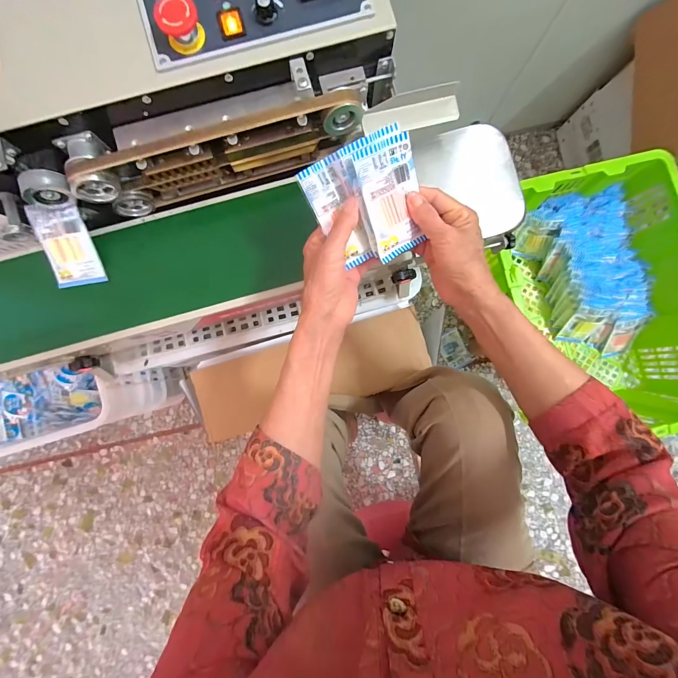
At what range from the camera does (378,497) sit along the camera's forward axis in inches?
33.89

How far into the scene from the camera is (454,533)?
41.8 centimetres

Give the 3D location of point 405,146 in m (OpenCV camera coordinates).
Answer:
(0.062, -0.179, 0.304)

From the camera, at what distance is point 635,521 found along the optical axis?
0.24 m

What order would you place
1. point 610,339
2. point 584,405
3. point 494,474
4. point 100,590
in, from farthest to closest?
point 100,590 > point 610,339 > point 494,474 > point 584,405

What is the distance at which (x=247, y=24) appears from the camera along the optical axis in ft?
1.10

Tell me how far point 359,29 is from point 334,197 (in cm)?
18.7

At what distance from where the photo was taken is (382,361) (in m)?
0.58

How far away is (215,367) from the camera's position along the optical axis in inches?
22.85

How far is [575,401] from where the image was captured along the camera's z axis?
307mm

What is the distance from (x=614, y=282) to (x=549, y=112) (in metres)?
0.51

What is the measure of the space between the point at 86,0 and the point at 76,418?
75.2 centimetres

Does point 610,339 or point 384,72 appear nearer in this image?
point 384,72

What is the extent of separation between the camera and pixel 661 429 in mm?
551

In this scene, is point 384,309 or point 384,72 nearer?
point 384,72

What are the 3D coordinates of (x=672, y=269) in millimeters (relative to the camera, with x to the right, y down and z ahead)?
(629, -131, 617)

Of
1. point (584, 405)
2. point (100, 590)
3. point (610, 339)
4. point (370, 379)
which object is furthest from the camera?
point (100, 590)

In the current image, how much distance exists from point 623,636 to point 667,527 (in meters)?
0.10

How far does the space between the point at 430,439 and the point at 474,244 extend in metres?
0.24

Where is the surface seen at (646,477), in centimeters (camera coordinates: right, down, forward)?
(24.7, 11.1, 26.2)

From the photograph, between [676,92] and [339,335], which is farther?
[676,92]

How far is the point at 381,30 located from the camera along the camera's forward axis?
34.0 centimetres

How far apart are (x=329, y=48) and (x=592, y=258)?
0.61m
